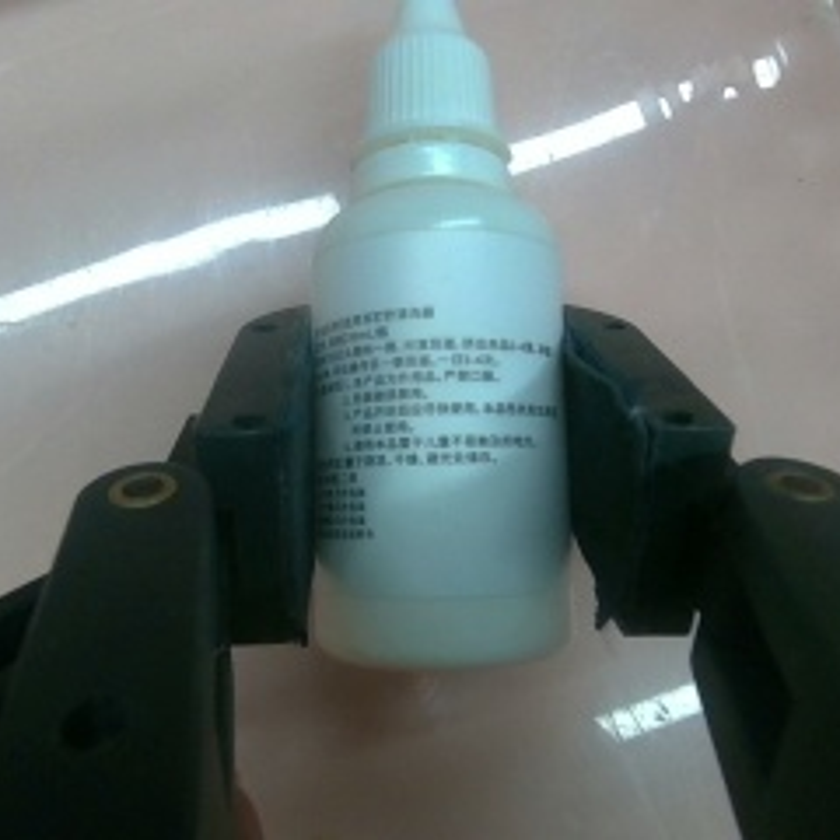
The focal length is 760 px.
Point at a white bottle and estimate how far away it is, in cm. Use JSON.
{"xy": [435, 299], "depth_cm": 7.8}
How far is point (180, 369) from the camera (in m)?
0.11
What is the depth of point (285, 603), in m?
0.08
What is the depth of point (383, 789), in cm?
10.4
